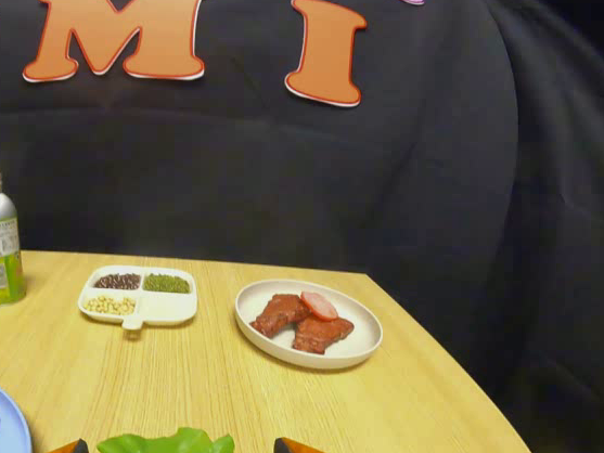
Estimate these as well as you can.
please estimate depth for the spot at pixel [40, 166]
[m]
0.567 meters
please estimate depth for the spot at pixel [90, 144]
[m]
0.588 meters
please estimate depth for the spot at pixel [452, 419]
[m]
0.340 meters
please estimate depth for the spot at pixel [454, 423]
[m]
0.334 meters
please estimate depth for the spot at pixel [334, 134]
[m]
0.722 meters
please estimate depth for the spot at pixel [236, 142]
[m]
0.672 meters
